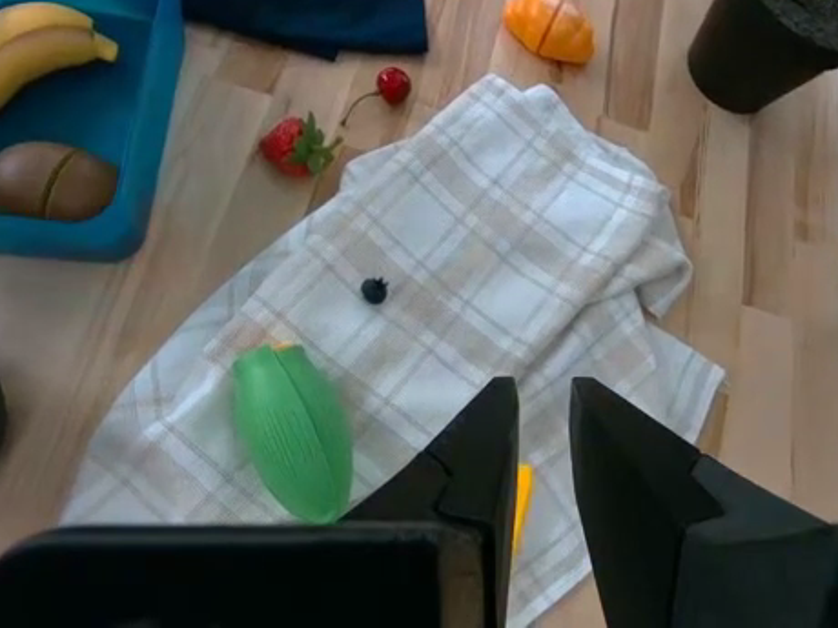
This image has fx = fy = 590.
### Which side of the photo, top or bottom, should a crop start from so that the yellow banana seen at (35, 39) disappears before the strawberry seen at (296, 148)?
top

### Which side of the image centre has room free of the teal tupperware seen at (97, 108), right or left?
right

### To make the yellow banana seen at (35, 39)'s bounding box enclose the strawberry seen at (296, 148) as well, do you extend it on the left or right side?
right

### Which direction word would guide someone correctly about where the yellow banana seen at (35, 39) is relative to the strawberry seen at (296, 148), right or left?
left

